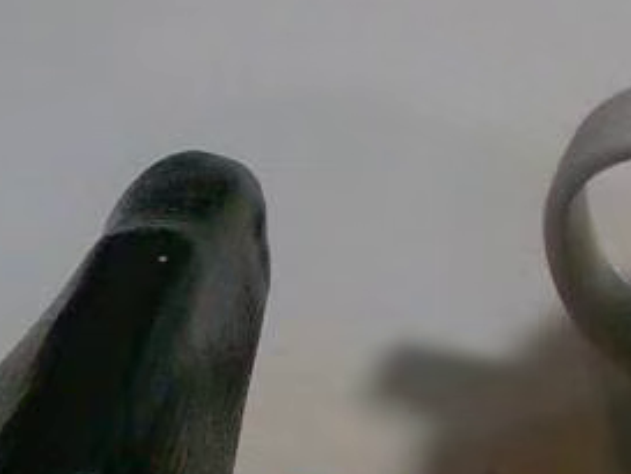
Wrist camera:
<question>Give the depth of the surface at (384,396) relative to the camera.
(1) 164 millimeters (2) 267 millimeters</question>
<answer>1</answer>
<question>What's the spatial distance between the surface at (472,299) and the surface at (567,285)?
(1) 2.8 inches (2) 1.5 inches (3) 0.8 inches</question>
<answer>2</answer>
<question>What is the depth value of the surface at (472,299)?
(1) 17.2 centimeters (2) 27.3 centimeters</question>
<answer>1</answer>
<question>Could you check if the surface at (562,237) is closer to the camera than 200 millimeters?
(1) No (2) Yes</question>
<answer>2</answer>
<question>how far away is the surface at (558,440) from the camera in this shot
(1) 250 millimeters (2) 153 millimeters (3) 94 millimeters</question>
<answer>2</answer>
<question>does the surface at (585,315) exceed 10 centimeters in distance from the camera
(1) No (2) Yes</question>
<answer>2</answer>
